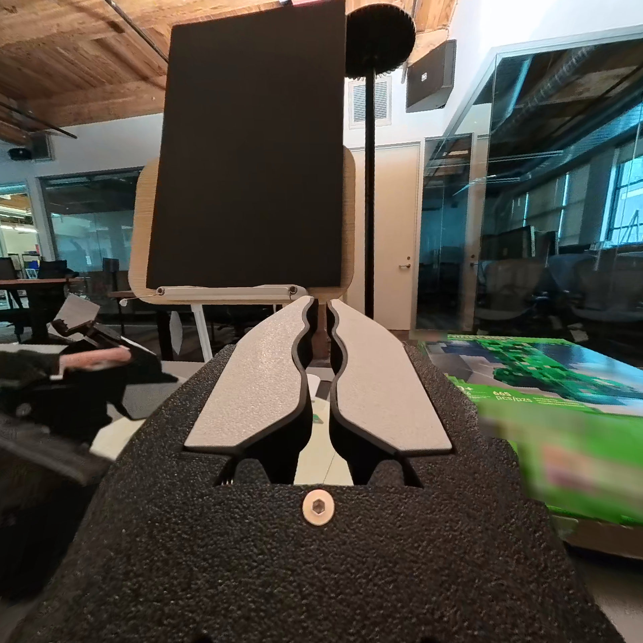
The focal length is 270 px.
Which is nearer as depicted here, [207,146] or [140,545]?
[140,545]

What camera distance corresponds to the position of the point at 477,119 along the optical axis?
2.511 meters

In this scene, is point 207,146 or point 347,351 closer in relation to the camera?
point 347,351

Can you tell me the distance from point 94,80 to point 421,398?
5.688 m

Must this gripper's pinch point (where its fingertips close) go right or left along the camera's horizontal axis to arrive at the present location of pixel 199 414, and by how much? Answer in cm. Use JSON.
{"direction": "left", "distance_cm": 3.2}

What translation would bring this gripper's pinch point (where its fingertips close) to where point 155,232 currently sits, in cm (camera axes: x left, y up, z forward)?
(24.8, 12.3, 26.1)

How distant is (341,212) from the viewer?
365 millimetres

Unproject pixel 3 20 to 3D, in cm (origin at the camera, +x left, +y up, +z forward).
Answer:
(301.2, 285.0, 255.8)

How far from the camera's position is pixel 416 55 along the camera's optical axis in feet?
9.941

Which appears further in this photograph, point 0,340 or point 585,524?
point 0,340

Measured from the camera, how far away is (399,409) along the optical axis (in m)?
0.072

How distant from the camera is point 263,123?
39.5 centimetres

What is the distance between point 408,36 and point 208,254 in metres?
1.571

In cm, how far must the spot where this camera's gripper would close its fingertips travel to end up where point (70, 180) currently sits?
622.6

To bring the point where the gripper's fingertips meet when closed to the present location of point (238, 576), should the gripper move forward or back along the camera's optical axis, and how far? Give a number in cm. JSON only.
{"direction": "back", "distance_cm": 10.2}

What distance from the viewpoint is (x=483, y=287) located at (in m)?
3.075

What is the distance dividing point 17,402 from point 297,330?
0.514 ft

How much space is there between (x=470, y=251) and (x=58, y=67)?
18.462 ft

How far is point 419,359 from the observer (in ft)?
0.294

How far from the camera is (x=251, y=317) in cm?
249.9

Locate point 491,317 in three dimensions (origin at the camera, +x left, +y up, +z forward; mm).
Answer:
(-1626, 34, 2581)

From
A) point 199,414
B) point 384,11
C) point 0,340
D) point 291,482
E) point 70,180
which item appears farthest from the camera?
point 70,180

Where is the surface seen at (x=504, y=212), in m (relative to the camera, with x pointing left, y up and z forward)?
(-2.944, 1.759, 4.340)

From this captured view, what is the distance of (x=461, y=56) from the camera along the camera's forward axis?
8.533ft

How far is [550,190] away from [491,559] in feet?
21.132

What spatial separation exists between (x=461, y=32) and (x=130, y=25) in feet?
9.642

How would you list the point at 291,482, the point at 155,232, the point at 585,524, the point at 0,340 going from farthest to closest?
the point at 0,340, the point at 155,232, the point at 291,482, the point at 585,524
